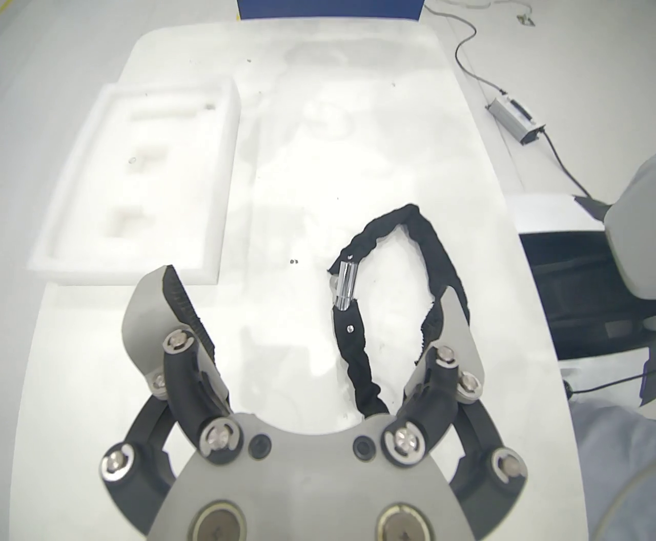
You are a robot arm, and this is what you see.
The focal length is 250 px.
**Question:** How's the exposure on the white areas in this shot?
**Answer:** Very bright, nearly washed out

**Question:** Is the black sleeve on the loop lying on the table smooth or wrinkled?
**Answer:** Wrinkled

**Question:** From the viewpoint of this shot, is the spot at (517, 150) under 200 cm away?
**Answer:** Yes

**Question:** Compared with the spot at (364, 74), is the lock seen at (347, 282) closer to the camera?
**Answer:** Yes

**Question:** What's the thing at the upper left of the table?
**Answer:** It's a white foam block or tray with shallow recesses cut into it.

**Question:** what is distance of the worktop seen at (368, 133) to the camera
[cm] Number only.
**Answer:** 36.1

